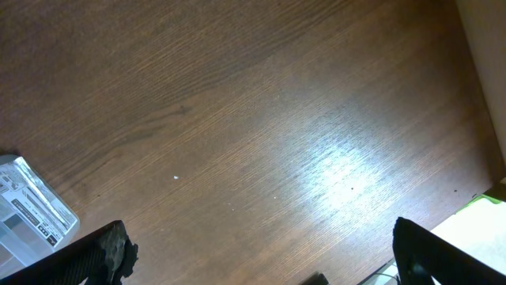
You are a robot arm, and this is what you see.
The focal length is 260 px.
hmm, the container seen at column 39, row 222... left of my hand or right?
Left.
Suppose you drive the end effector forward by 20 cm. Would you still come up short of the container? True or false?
False.
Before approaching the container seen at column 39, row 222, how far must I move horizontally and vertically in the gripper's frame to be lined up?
Left by 20.2 cm, down by 9.9 cm.
